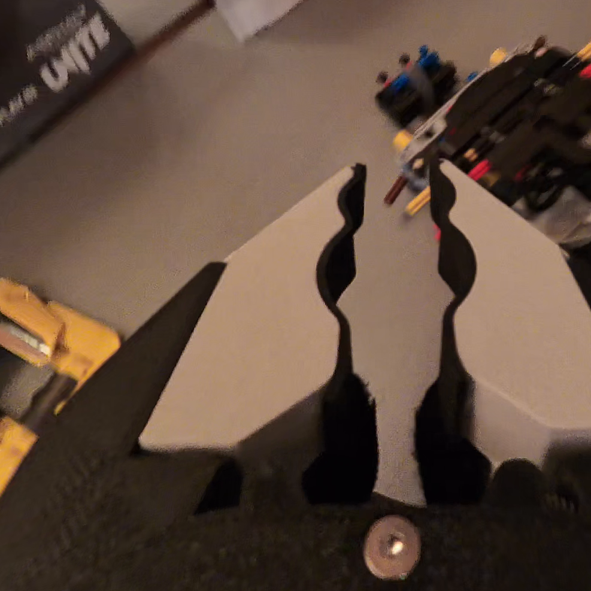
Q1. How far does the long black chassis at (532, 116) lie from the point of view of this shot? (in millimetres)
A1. Approximately 165 millimetres.

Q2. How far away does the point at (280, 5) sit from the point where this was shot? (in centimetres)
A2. Approximately 31.9 centimetres.

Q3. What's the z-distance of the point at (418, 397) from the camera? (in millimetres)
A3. Approximately 185 millimetres.

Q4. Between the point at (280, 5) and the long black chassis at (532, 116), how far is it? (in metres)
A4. Approximately 0.228 metres.

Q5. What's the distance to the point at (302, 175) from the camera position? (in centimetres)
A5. Approximately 25.4 centimetres.

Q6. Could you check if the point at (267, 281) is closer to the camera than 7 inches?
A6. Yes.

